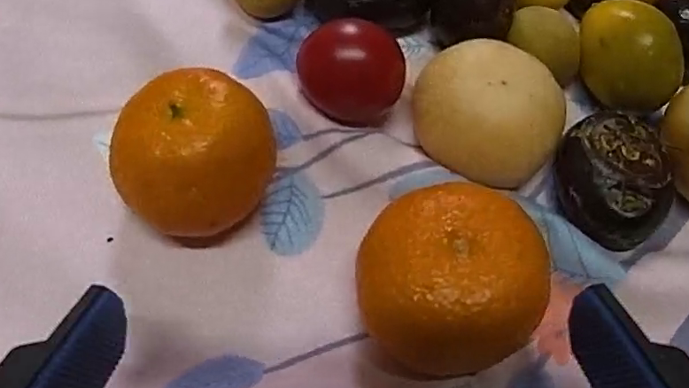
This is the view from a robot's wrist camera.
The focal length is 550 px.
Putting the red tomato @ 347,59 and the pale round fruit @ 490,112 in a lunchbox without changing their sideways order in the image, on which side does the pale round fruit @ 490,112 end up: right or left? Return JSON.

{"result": "right"}

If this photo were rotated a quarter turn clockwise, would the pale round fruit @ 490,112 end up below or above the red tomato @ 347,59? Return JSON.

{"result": "below"}

